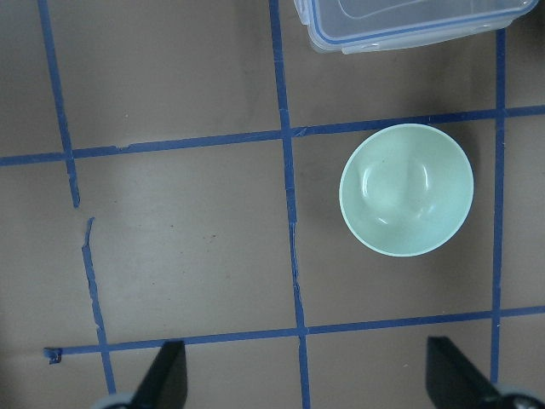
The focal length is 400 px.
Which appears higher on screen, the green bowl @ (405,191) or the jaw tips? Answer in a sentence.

The green bowl @ (405,191) is higher in the image.

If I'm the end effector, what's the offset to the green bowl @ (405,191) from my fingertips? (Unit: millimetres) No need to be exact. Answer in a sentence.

The TCP reaches the green bowl after a tool-frame translation of 136mm right, 40mm up and 296mm forward.

